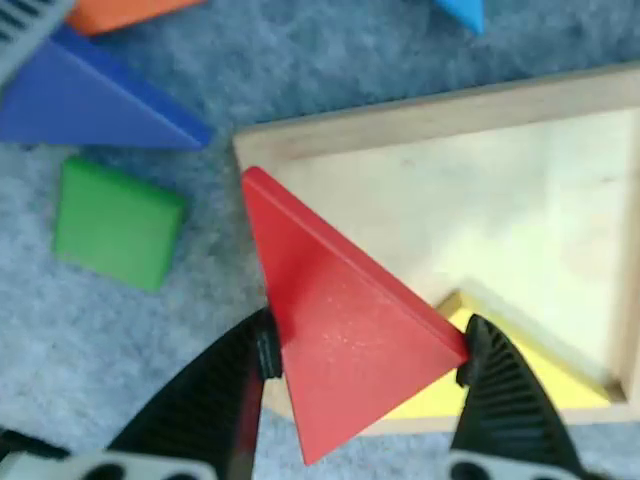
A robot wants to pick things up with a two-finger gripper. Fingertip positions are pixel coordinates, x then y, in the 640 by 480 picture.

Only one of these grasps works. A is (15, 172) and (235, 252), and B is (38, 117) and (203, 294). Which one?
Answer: A

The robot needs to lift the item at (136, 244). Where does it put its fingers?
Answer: [[36, 184], [211, 258]]

